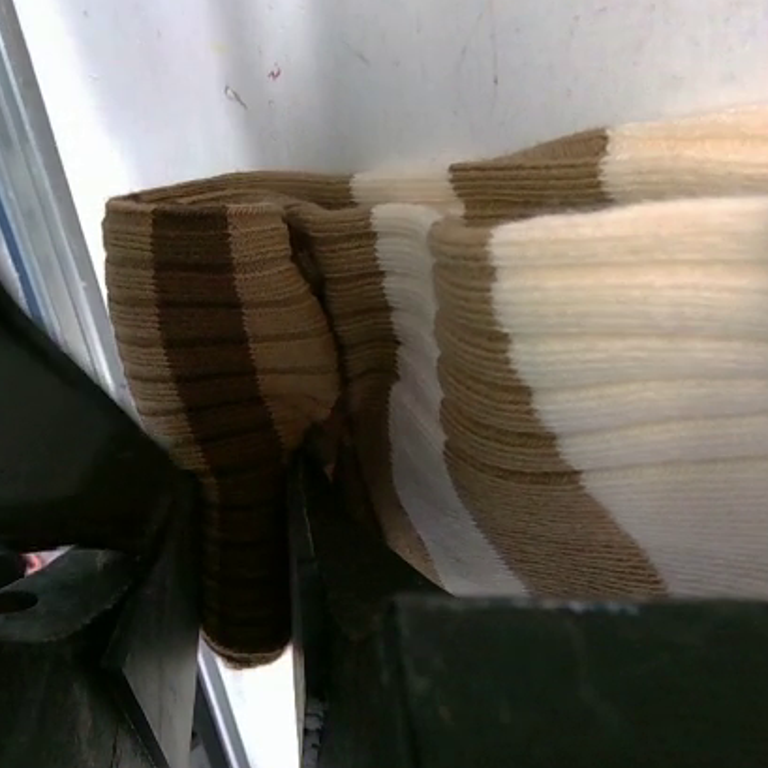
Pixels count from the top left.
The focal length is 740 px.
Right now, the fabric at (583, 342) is 8.4 cm from the gripper tips.
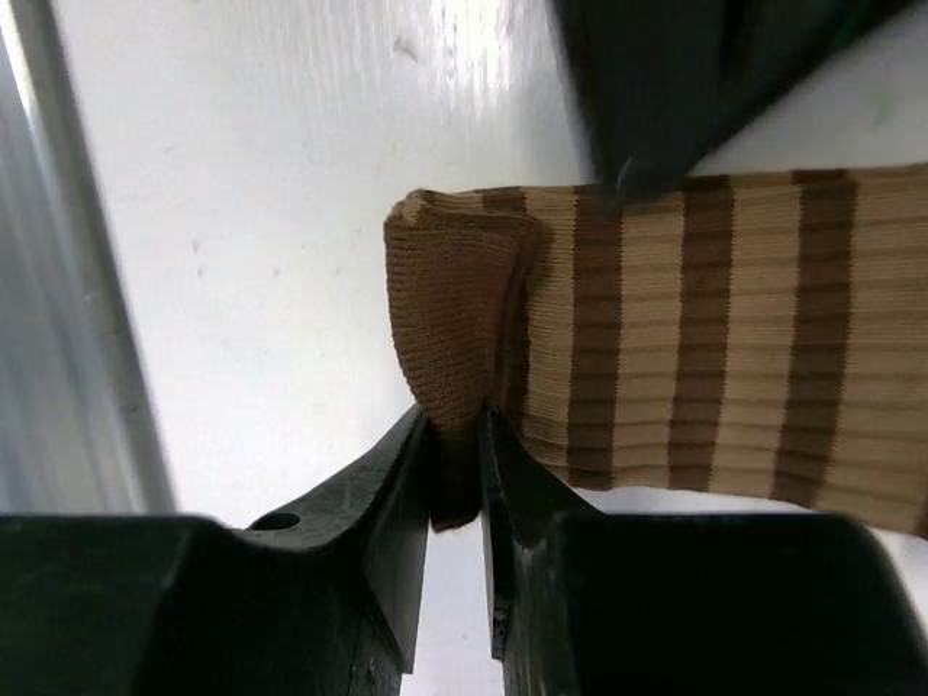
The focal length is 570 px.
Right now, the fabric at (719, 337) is 6.8 cm from the gripper tips.
